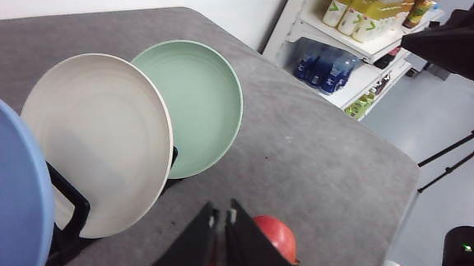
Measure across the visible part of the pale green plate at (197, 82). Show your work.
Physical size ≈ 19.6 cm
Opposite edges: (175, 40), (214, 163)
Size in the image = √((214 − 175)² + (163 − 40)²) = 129 px
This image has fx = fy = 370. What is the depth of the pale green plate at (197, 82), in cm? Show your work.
Depth = focal length × physical size / size in the image = 370 × 19.6 / 129 = 56.2 cm
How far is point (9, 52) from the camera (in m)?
0.655
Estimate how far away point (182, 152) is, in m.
0.542
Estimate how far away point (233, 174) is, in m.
0.626
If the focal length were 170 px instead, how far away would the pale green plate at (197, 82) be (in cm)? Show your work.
Depth = focal length × physical size / size in the image = 170 × 19.6 / 129 = 25.8 cm
